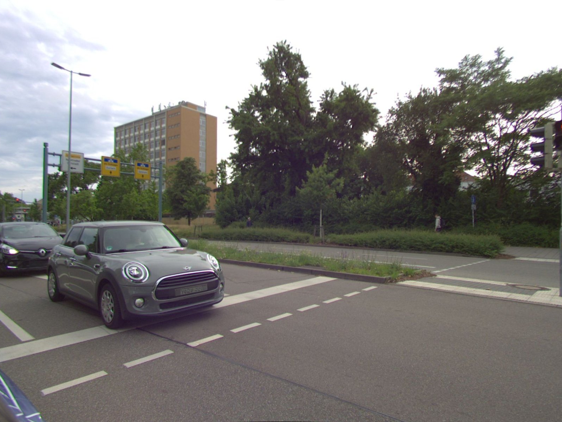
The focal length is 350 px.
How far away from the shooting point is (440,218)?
73.0 ft

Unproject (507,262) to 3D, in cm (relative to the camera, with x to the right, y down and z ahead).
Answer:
(854, 189, 1321)

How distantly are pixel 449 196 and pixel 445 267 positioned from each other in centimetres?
1695

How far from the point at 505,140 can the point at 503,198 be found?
3957 mm

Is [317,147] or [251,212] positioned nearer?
[317,147]

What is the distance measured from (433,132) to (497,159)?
4328 millimetres

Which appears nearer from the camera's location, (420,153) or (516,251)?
(516,251)

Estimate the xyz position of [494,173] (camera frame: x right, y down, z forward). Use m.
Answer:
(15.41, -2.59, 25.27)

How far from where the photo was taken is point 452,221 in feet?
86.9

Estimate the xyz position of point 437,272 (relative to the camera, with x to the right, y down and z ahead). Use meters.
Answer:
(4.13, 1.58, 9.26)

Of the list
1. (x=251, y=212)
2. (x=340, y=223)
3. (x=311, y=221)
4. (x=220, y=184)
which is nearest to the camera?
(x=340, y=223)

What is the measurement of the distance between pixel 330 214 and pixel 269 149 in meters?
8.78

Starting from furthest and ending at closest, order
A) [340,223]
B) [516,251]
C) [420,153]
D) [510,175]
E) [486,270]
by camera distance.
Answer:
[340,223] → [420,153] → [510,175] → [516,251] → [486,270]

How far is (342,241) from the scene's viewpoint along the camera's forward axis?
835 inches

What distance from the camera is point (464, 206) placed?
23960mm

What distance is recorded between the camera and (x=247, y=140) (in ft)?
105

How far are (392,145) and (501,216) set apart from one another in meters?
9.65

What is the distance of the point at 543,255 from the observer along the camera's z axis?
613 inches

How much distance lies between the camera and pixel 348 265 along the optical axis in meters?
9.14

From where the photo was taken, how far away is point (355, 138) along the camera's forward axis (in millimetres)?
30494

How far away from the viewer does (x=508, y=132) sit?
80.7 feet

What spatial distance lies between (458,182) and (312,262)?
72.1 ft

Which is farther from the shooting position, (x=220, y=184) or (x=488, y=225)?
(x=220, y=184)
